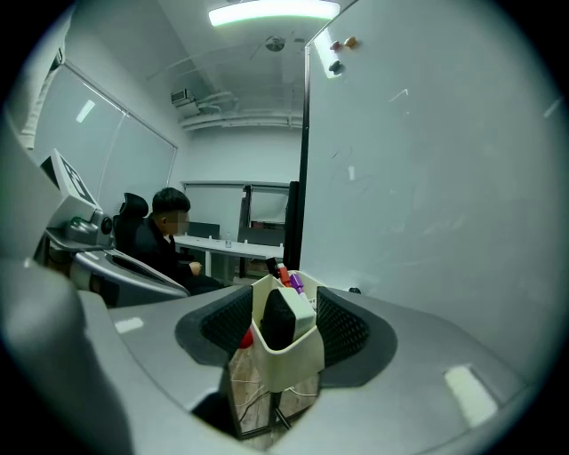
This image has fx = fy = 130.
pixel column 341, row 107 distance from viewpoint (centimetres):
16.2
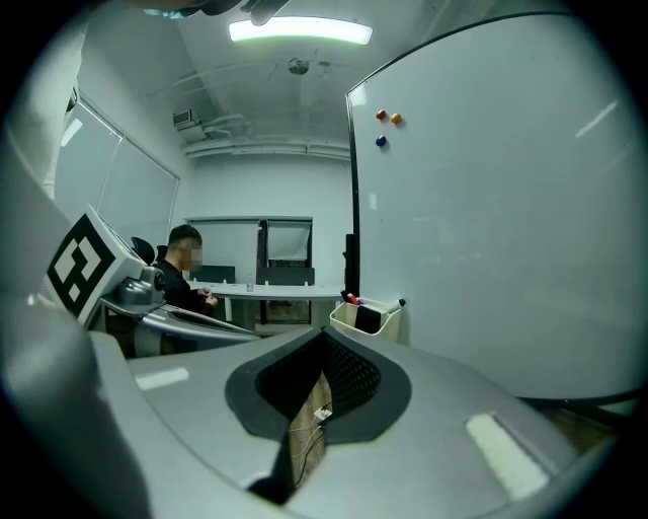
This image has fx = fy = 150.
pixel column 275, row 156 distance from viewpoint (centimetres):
218.0
